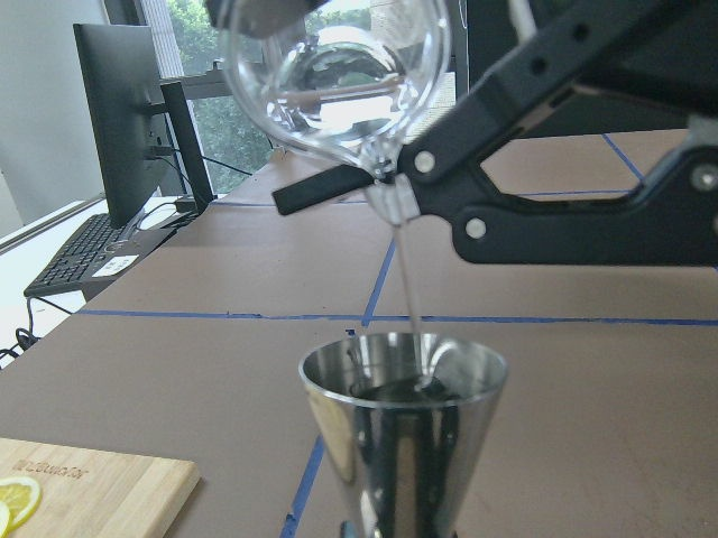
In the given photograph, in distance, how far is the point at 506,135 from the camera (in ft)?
0.378

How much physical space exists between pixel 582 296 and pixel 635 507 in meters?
0.283

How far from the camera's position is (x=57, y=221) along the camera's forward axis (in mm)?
1410

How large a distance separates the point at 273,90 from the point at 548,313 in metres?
0.507

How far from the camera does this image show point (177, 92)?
1.041 metres

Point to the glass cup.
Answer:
(334, 79)

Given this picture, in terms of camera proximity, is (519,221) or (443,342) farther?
(443,342)

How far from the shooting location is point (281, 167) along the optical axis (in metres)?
1.266

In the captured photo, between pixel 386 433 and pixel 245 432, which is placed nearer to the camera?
pixel 386 433

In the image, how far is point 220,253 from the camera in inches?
32.37

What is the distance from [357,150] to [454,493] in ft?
0.425

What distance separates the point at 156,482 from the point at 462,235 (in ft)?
1.176

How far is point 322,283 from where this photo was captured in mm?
691

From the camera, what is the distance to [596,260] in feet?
0.382

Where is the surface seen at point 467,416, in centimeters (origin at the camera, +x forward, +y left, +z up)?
(17.2, -3.5, -4.8)

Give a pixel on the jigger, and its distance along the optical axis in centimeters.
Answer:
(405,432), 16.7 centimeters

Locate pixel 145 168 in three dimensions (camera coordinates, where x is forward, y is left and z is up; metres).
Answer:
(1.025, 0.422, 0.204)

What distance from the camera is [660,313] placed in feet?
1.770

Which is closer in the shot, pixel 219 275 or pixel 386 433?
pixel 386 433
